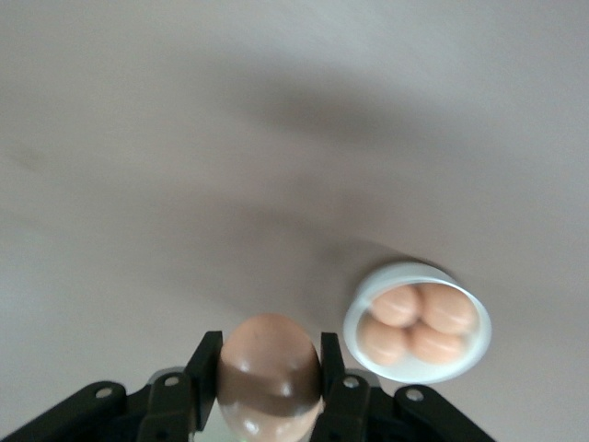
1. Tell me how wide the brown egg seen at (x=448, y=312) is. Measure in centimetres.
4.2 cm
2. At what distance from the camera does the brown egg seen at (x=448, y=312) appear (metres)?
0.295 m
